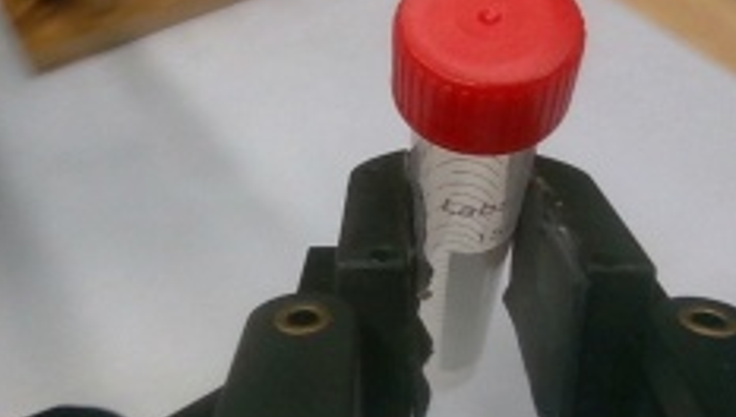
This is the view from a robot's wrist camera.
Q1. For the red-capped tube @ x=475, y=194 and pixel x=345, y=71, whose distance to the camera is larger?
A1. pixel x=345, y=71

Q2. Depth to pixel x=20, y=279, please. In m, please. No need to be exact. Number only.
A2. 0.28

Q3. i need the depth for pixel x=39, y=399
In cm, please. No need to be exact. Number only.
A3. 25

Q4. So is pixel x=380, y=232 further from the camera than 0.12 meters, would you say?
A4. nope

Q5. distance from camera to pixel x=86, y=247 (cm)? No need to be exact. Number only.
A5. 29

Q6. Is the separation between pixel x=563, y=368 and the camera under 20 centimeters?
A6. yep

